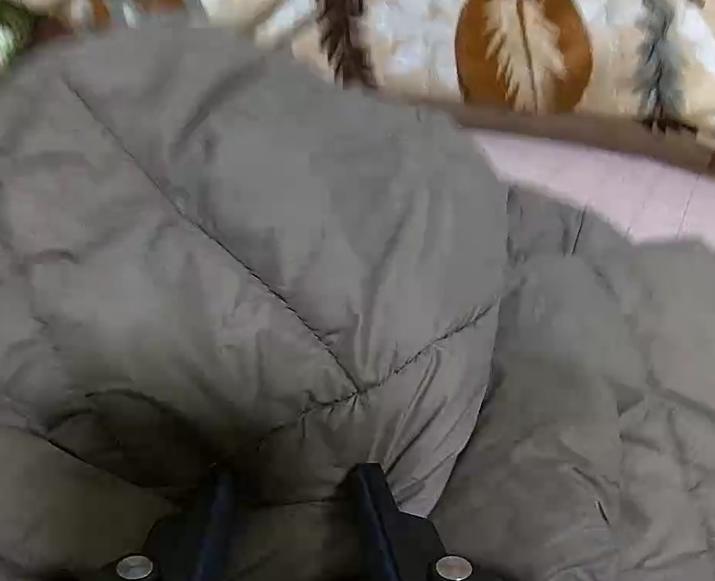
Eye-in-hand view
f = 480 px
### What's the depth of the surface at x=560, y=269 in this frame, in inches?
6.8

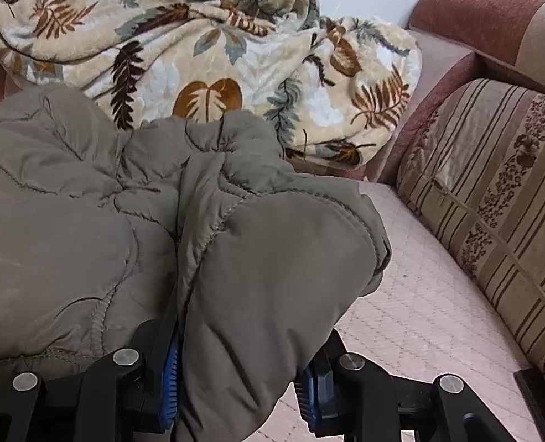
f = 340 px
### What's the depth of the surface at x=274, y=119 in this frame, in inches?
20.3

